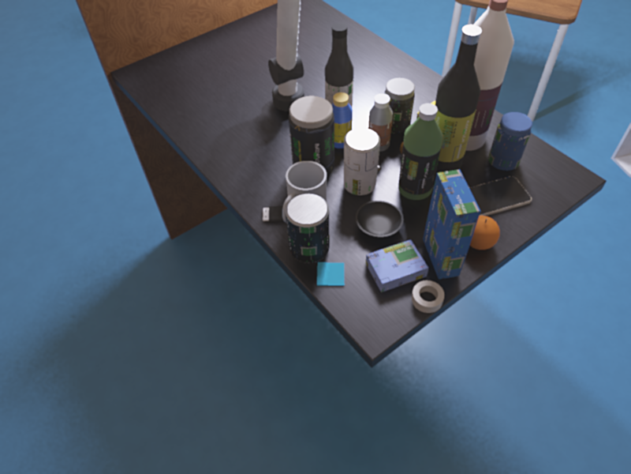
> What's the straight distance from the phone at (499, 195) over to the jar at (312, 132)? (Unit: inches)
I get 15.2 inches.
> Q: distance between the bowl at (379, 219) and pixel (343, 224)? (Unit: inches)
roughly 2.8 inches
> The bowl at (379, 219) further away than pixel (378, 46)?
no
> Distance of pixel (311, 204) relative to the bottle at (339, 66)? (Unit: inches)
It comes to 12.9 inches.
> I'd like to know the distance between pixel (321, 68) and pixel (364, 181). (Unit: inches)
roughly 17.4 inches
